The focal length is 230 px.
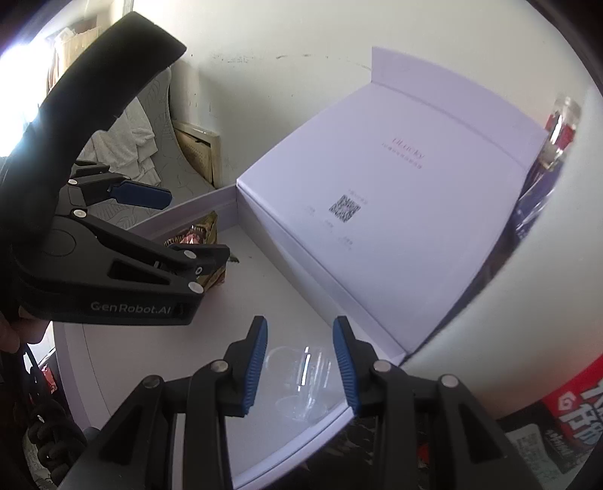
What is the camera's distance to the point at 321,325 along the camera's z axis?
0.200 meters

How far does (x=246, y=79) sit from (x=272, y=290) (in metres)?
0.551

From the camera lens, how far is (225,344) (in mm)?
178

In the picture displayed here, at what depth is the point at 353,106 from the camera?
0.215 meters

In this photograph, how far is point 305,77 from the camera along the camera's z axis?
35.8 centimetres

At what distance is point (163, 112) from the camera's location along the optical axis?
22.24 inches

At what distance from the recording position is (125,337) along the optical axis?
0.523 ft

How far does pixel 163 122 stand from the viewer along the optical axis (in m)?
0.584

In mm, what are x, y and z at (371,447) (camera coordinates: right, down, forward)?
(60, 153, 138)

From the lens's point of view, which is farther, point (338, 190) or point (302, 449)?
point (338, 190)

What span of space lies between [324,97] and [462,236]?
0.379m

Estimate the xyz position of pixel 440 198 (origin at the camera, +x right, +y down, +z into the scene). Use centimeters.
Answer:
(11.4, -5.0, 15.7)

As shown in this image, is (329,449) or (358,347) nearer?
(358,347)

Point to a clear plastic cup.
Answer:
(302, 381)

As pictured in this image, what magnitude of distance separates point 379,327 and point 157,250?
14.1cm

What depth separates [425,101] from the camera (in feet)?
0.624

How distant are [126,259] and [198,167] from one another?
2.810 ft

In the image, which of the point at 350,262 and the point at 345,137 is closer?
the point at 350,262
